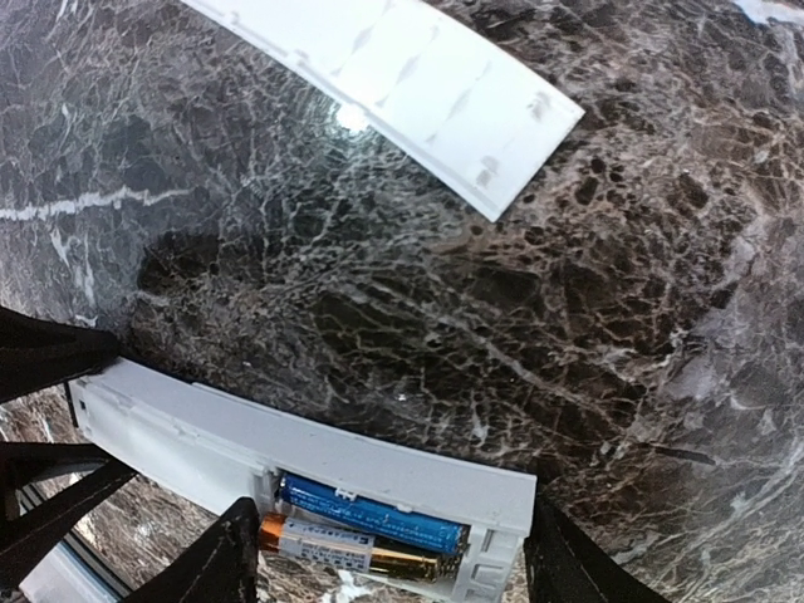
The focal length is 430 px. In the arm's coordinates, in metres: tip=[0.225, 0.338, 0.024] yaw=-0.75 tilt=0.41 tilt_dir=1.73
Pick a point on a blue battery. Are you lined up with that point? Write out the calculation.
Blue battery: at (371, 513)
Spot straight below the gripper: (391, 521)
Gap right in the picture ~ -0.001 m
Gap up in the picture ~ 0.009 m
Picture right, in the arm's axes = (cos(yaw), sin(yaw)) = (cos(-0.75), sin(-0.75)) = (0.732, -0.682)
Picture up, in the arm's axes = (-sin(yaw), cos(yaw)) = (0.682, 0.732)
Move = gap right * picture right + gap up * picture up = -0.001 * (0.732, -0.682) + 0.009 * (0.682, 0.732) = (0.005, 0.007) m
New position = tip + move = (0.225, 0.338) + (0.005, 0.007) = (0.230, 0.345) m
Distance to move = sqrt(0.005**2 + 0.007**2) = 0.009 m
Lined up (within 0.02 m)? 0.009 < 0.02, so yes
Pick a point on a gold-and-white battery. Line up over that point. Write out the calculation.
Gold-and-white battery: at (339, 544)
Spot straight below the gripper: (391, 521)
Gap right in the picture ~ -0.008 m
Gap up in the picture ~ 0.000 m
Picture right, in the arm's axes = (cos(yaw), sin(yaw)) = (cos(-0.75), sin(-0.75)) = (0.732, -0.682)
Picture up, in the arm's axes = (-sin(yaw), cos(yaw)) = (0.682, 0.732)
Move = gap right * picture right + gap up * picture up = -0.008 * (0.732, -0.682) + 0.000 * (0.682, 0.732) = (-0.006, 0.005) m
New position = tip + move = (0.225, 0.338) + (-0.006, 0.005) = (0.219, 0.343) m
Distance to move = sqrt((-0.006)**2 + 0.005**2) = 0.008 m
Lined up before the move (within 0.02 m)? 0.008 < 0.02, so yes
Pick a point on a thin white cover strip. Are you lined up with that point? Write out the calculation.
Thin white cover strip: at (415, 76)
Spot straight below the gripper: (391, 521)
Gap right in the picture ~ 0.004 m
Gap up in the picture ~ 0.099 m
Picture right, in the arm's axes = (cos(yaw), sin(yaw)) = (cos(-0.75), sin(-0.75)) = (0.732, -0.682)
Picture up, in the arm's axes = (-sin(yaw), cos(yaw)) = (0.682, 0.732)
Move = gap right * picture right + gap up * picture up = 0.004 * (0.732, -0.682) + 0.099 * (0.682, 0.732) = (0.070, 0.070) m
New position = tip + move = (0.225, 0.338) + (0.070, 0.070) = (0.295, 0.408) m
Distance to move = sqrt(0.070**2 + 0.070**2) = 0.099 m
Lined up (within 0.02 m)? 0.099 >= 0.02, so no
